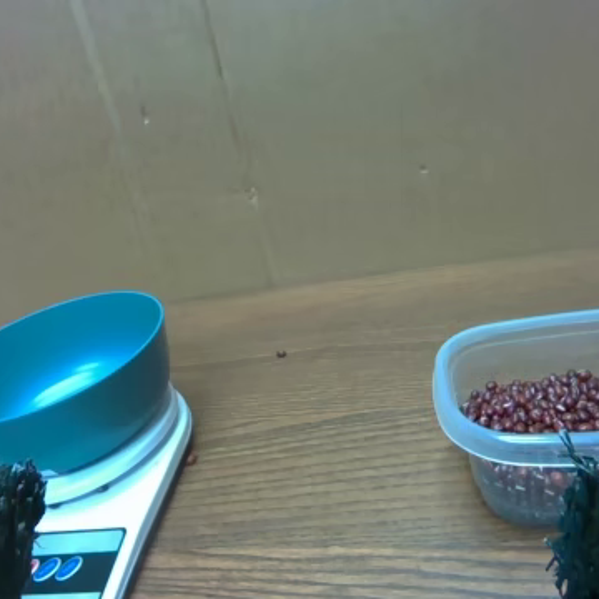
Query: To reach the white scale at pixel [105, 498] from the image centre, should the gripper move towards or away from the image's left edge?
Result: Towards
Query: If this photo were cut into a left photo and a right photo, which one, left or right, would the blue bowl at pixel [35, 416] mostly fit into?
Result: Left
